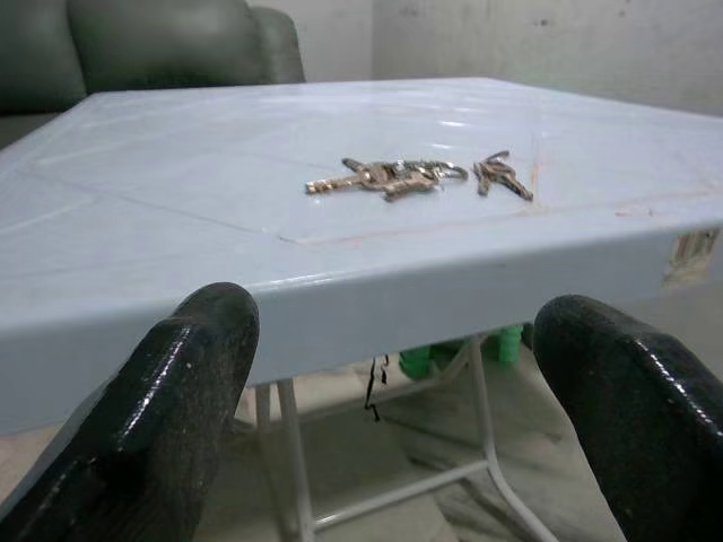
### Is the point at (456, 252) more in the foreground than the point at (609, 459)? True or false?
false

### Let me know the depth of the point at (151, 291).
about 0.17 meters

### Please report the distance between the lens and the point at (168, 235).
about 0.22 meters

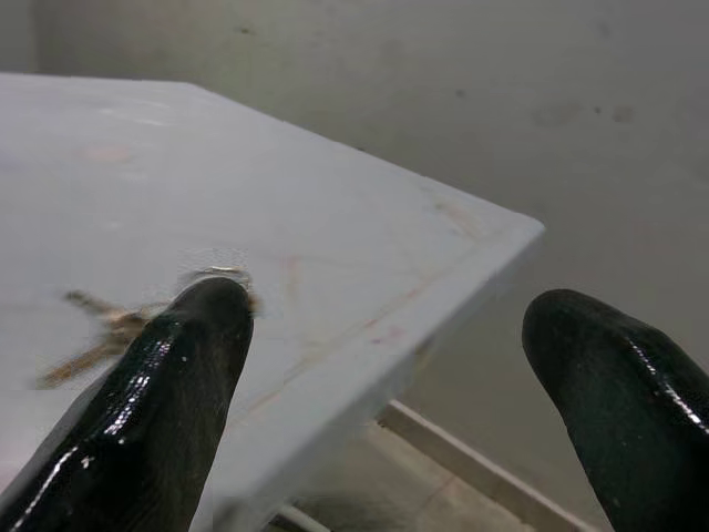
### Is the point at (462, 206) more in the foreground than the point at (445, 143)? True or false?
true

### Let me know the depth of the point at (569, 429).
about 0.09 meters

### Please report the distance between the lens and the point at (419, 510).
about 0.99 meters

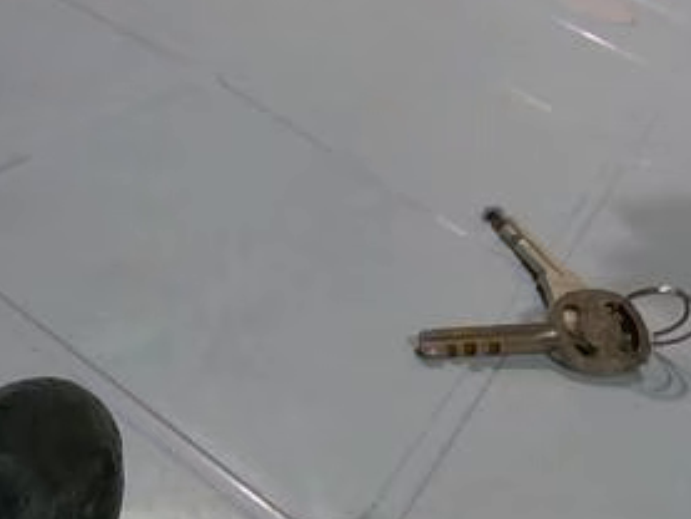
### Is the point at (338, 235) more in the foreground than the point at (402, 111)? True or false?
true

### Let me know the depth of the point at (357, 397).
about 0.19 meters

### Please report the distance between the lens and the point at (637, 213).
about 0.31 meters

